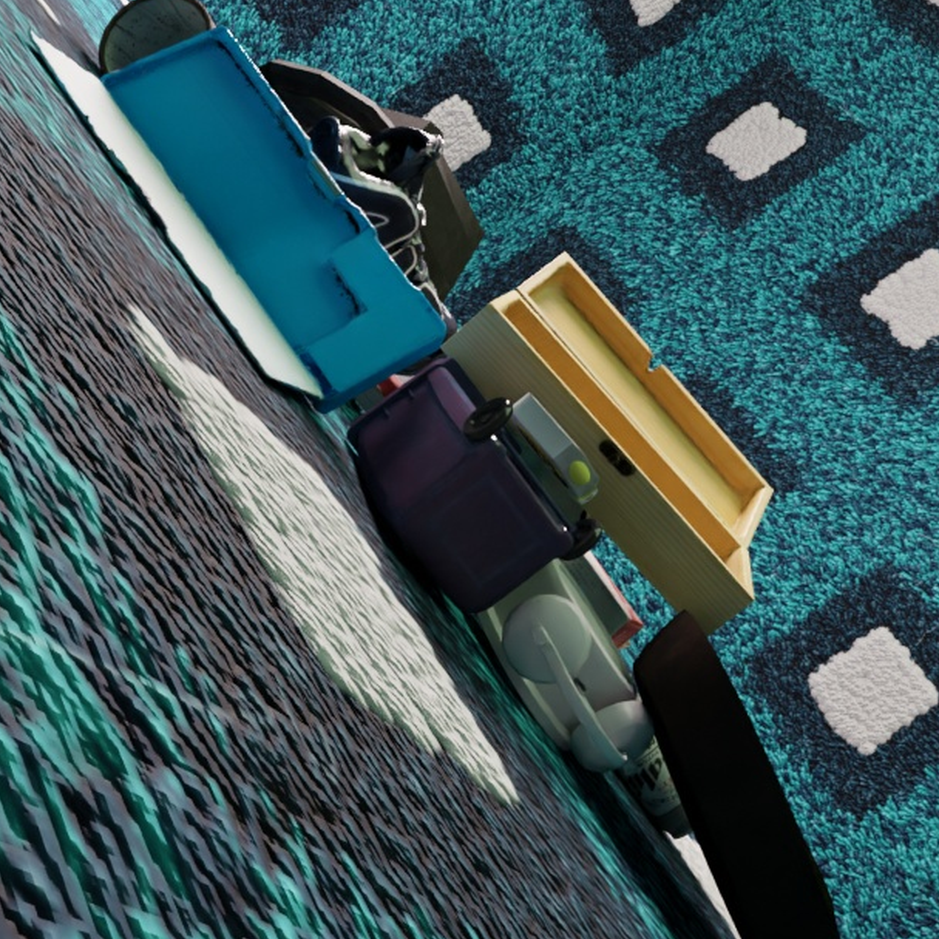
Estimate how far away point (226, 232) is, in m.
0.776
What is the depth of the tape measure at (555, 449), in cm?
81.9
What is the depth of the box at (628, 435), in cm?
98.6
